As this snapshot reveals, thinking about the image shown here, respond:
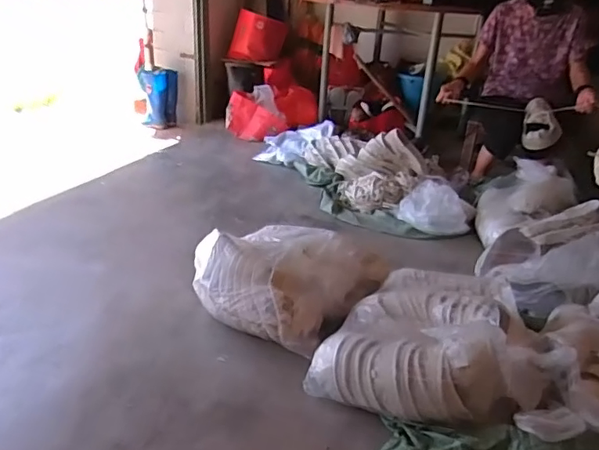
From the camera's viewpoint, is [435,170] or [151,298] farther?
[435,170]

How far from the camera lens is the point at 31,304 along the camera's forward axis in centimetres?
155.7

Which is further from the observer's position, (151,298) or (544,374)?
(151,298)

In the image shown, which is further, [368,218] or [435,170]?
[435,170]

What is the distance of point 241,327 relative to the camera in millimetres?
1346

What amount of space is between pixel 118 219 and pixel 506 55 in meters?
1.829

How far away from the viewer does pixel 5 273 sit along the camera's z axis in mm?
1749

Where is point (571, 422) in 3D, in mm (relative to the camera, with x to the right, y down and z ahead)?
(530, 383, 1053)

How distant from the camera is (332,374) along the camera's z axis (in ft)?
3.868

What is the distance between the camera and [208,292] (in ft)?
4.543

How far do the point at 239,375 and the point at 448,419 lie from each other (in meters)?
0.480

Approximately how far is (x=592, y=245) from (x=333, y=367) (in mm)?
828

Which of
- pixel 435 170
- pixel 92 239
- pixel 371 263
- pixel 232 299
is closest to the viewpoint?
pixel 232 299

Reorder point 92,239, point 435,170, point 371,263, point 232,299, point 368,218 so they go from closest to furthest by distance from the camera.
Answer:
point 232,299 < point 371,263 < point 92,239 < point 368,218 < point 435,170

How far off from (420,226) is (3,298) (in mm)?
1470

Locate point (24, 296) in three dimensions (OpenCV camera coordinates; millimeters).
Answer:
(-821, 214, 1604)

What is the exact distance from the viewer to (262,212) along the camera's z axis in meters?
2.233

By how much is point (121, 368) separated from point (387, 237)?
1.176 meters

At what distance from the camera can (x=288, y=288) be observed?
1.388 metres

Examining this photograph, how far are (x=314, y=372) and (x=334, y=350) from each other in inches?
2.81

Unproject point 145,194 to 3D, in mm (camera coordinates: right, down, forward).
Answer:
(-685, -137, 2395)

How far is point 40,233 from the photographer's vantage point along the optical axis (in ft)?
6.786

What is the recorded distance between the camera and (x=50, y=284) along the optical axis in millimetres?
1689
